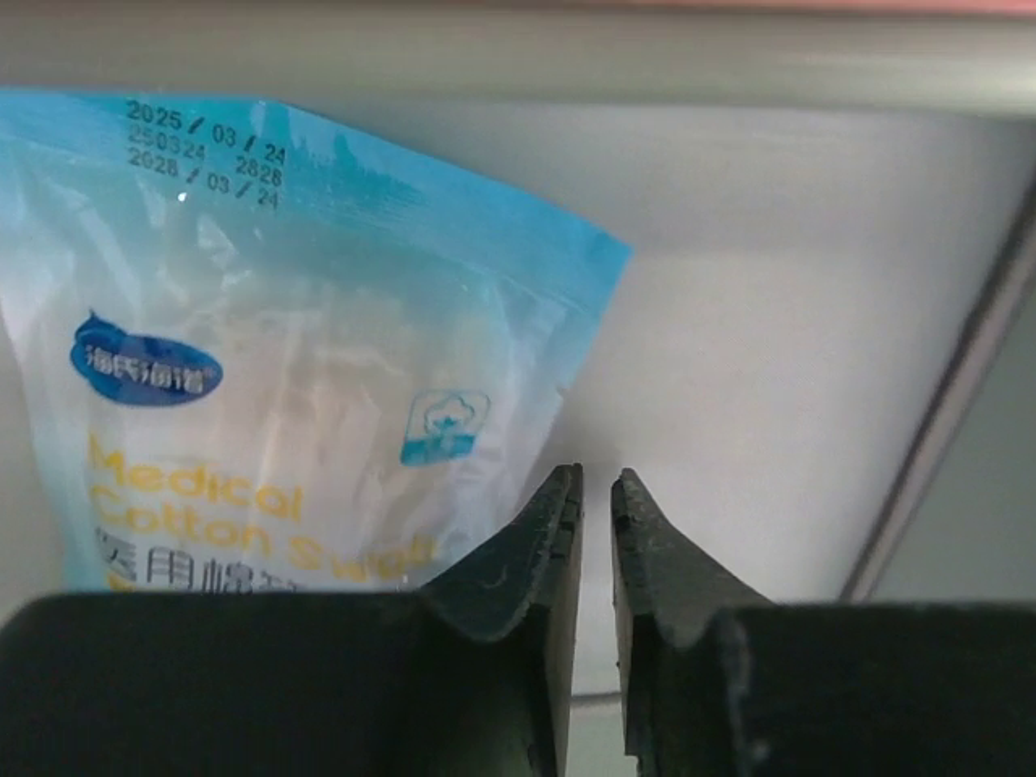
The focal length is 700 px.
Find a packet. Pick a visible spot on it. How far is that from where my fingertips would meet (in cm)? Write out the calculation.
Where the fingertips would meet: at (595, 483), depth ≈ 14.9 cm
Packet: at (303, 306), depth ≈ 11.2 cm
Forward = object depth − fingertip depth = 11.2 − 14.9 = -3.7 cm
Right of the fingertips ≈ -4.7 cm
Down from the fingertips ≈ -3.3 cm
Total distance = √(forward² + right² + down²) = √((-3.7)² + (-4.7)² + (-3.3)²) = 6.8 cm
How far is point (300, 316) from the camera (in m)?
0.11
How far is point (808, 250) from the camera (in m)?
0.13
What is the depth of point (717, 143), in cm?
11.1
